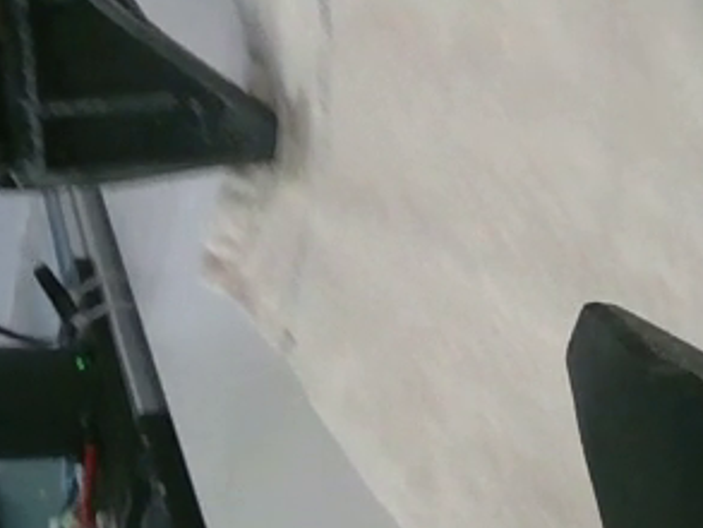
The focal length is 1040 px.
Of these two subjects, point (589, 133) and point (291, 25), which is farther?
point (291, 25)

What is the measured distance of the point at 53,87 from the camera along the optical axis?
0.33 m

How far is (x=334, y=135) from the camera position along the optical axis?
32.1cm

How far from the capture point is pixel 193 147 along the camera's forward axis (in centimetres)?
33.8

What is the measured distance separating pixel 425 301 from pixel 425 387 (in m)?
0.02

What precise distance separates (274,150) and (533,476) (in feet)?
0.54

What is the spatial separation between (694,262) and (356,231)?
0.449 feet

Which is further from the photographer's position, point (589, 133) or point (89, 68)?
point (89, 68)

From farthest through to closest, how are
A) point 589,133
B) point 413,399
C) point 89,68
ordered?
1. point 89,68
2. point 413,399
3. point 589,133

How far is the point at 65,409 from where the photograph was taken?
53.4cm

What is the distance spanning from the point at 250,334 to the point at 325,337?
0.08 m

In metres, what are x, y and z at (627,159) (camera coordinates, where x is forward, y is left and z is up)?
(0.198, -0.051, 0.020)

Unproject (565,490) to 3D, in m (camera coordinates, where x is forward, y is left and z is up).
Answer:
(0.217, -0.043, -0.046)

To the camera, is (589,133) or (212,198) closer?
(589,133)

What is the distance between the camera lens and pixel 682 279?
0.611 ft

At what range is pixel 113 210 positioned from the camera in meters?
0.59

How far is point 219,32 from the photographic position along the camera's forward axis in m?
0.45

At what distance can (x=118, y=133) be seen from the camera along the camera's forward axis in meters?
0.33

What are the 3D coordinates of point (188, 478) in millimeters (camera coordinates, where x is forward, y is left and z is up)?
(474, 75, -97)

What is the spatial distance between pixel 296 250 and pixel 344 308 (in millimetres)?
41

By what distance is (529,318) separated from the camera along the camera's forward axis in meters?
0.23

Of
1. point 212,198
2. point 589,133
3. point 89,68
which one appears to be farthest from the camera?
point 212,198
